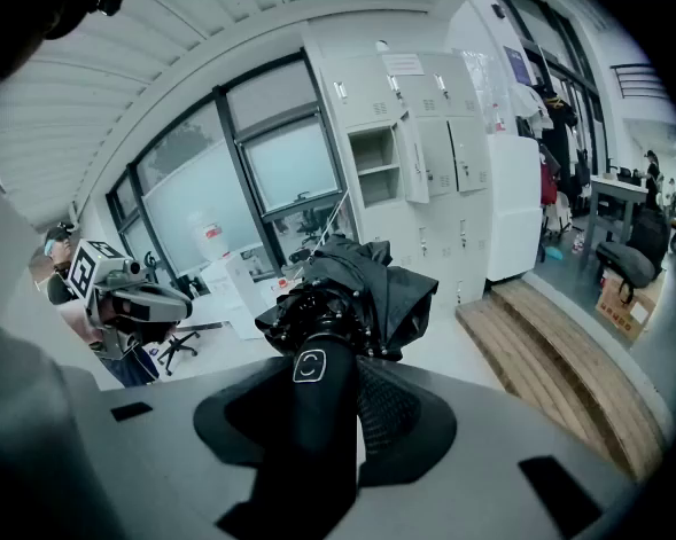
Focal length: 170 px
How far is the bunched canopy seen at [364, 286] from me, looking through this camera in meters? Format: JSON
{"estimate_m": 0.13}

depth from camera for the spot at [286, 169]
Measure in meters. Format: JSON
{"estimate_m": 1.51}

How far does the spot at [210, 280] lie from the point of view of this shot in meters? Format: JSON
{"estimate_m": 1.30}

